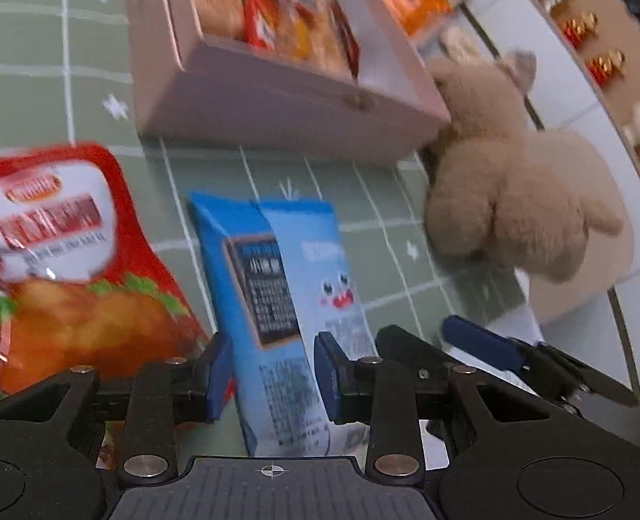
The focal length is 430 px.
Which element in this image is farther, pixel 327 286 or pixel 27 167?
pixel 327 286

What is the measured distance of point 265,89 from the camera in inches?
7.57

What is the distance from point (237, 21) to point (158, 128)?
0.10 meters

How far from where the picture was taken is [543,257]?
0.27m

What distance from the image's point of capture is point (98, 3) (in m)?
0.20

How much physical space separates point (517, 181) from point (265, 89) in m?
0.20

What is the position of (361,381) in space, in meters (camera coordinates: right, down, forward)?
(0.011, 0.030, 0.103)

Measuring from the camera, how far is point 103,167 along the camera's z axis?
0.533 ft

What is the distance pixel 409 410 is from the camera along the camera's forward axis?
0.08 metres

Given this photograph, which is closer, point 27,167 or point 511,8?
point 27,167

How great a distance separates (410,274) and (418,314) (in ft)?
0.10

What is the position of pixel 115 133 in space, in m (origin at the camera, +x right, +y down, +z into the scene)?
(-0.099, -0.061, 0.183)

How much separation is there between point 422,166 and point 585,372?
0.752 feet

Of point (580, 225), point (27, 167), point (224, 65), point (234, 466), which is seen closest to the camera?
point (234, 466)

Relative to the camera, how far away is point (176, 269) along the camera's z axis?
18.2 cm

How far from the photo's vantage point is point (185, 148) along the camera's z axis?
0.21 metres

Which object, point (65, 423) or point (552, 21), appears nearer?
point (65, 423)

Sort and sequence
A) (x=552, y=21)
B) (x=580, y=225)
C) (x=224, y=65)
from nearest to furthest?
(x=224, y=65), (x=580, y=225), (x=552, y=21)

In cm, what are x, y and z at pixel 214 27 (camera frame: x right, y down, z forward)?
(-5.9, -13.6, 21.7)

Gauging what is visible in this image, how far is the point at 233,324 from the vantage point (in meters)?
0.18

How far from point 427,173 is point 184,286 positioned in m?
0.26

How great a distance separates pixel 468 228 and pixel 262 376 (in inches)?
7.78

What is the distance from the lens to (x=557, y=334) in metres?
1.01
